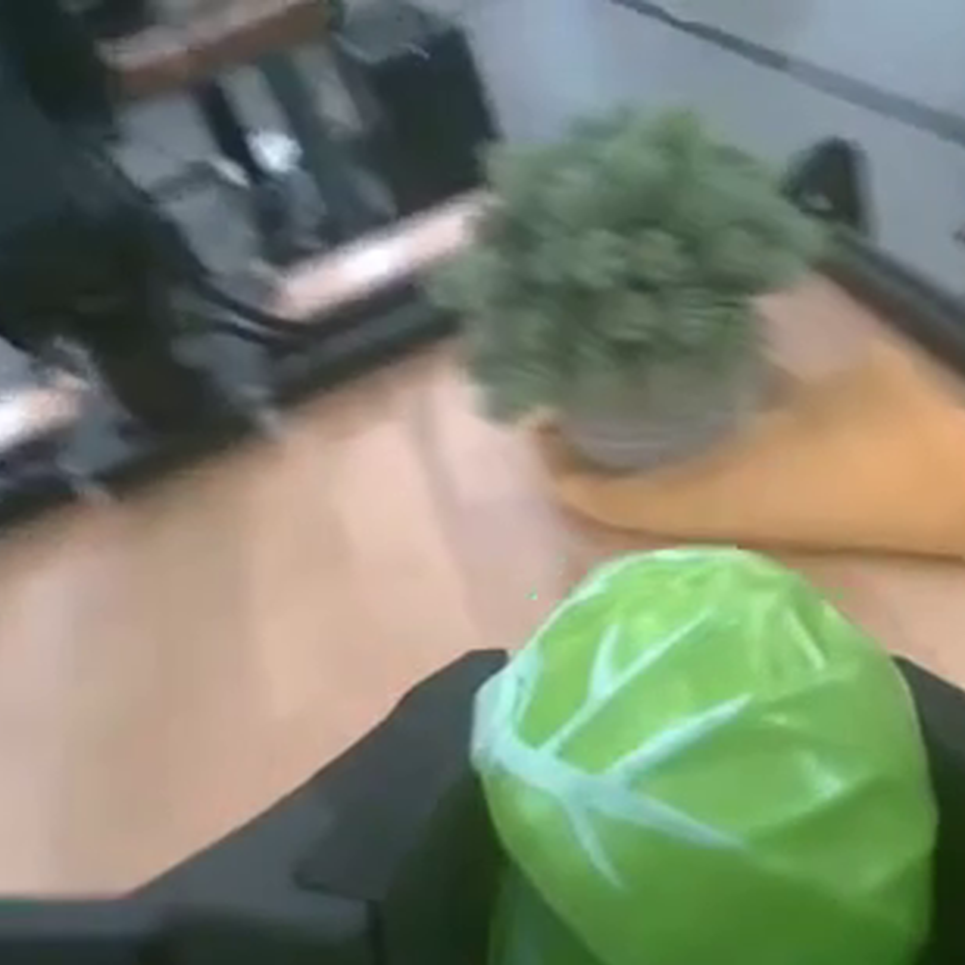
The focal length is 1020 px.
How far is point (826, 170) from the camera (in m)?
0.56
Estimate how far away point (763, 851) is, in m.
0.08
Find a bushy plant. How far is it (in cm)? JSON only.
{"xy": [638, 229], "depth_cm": 36.3}
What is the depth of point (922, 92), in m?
2.71
